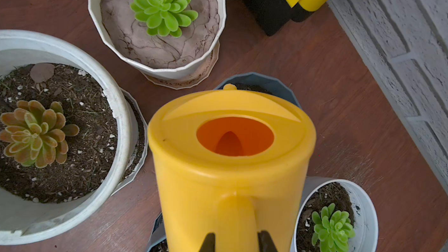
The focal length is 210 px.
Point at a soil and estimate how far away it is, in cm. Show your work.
Location: (58, 183)
Endpoints: (43, 81), (43, 202)
Span in the image = 202 − 81 = 121 px
Physical span ≈ 12.0 cm
Depth = focal length × physical span ÷ span in the image = 210 × 12.0 ÷ 121 = 20.8 cm
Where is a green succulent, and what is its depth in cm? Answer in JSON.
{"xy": [161, 0], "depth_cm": 22.1}
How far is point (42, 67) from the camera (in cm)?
22.3
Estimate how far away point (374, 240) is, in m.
0.297
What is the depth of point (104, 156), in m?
0.239
